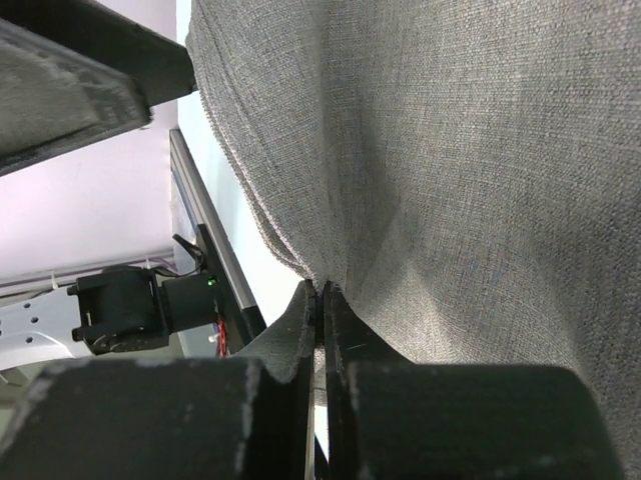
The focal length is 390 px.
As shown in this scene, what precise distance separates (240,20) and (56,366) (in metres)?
0.140

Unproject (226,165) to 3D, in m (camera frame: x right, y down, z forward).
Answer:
(-0.099, -0.069, 0.398)

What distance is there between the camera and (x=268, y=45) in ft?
0.466

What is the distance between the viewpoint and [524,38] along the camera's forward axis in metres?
0.108

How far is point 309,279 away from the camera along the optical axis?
13.7 centimetres

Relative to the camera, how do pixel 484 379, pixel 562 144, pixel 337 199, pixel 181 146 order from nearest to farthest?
pixel 484 379, pixel 562 144, pixel 337 199, pixel 181 146

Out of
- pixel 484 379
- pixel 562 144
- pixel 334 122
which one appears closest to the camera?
pixel 484 379

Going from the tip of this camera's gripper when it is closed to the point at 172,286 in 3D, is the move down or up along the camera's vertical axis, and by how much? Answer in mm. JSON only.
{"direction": "down", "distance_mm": 43}

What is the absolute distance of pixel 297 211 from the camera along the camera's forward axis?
5.37 inches

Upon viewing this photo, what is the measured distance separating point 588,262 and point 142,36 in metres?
0.181

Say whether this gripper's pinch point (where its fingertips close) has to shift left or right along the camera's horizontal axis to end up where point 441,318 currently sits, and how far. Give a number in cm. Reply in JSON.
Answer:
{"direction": "right", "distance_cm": 4.8}

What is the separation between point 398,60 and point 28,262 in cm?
76.0

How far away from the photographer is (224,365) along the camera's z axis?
0.111ft

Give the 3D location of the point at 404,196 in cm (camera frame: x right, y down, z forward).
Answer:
(3.3, -1.6, 16.4)

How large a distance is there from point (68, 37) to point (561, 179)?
0.631 feet

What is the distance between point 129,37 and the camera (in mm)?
162

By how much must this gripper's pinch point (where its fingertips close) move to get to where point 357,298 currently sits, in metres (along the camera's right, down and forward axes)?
(0.018, 0.017, 0.056)

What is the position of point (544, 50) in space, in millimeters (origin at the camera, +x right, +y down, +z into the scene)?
(59, -49, 104)

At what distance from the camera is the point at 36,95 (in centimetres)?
10.5

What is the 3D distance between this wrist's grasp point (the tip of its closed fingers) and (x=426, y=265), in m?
0.044

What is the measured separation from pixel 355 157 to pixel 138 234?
668 millimetres

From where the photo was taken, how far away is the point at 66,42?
163 mm

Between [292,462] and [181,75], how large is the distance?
0.160 metres

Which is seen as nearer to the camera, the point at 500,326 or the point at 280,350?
the point at 280,350

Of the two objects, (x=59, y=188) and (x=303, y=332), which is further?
(x=59, y=188)

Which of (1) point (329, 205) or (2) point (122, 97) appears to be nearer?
(2) point (122, 97)

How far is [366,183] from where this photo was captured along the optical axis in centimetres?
18.5
